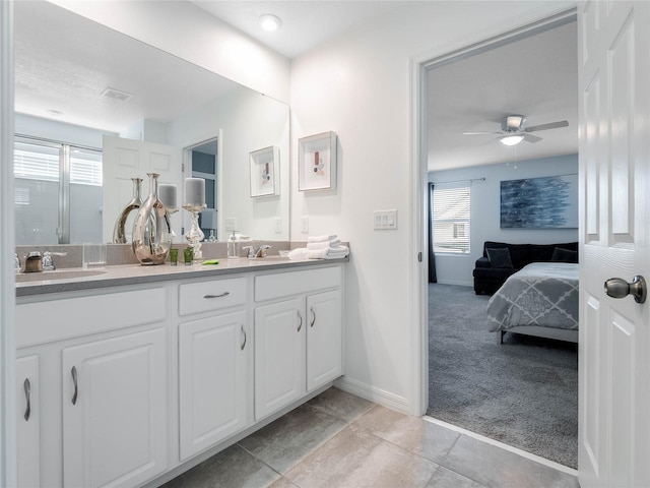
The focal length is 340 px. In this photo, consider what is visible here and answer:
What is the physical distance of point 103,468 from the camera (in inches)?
44.1

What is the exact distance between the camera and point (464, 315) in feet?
14.1

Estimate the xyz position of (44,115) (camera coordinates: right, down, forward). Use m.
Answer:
(-1.27, -0.58, 1.52)

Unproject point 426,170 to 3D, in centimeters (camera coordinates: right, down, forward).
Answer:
(60, -44, 200)

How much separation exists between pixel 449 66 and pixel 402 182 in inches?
58.1

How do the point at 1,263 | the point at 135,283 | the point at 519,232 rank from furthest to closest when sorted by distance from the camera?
the point at 519,232, the point at 135,283, the point at 1,263

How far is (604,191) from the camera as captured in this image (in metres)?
1.08

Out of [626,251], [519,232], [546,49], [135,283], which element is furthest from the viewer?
[519,232]

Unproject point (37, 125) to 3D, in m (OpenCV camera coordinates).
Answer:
(-1.28, -0.53, 1.50)

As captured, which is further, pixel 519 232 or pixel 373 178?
pixel 519 232

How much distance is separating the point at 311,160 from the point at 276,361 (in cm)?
136

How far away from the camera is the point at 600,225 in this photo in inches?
44.3

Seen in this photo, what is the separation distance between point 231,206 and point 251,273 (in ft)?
2.67

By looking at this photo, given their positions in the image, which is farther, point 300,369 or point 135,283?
point 300,369

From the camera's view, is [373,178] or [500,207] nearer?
[373,178]

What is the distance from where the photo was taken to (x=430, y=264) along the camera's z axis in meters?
7.07

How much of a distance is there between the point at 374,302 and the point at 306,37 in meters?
1.82

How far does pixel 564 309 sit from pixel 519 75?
2.03m

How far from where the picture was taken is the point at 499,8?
5.43 feet

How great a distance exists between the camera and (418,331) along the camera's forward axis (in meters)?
1.92

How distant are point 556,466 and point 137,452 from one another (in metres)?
1.74

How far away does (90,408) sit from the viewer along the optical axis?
42.8 inches

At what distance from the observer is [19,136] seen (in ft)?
4.71
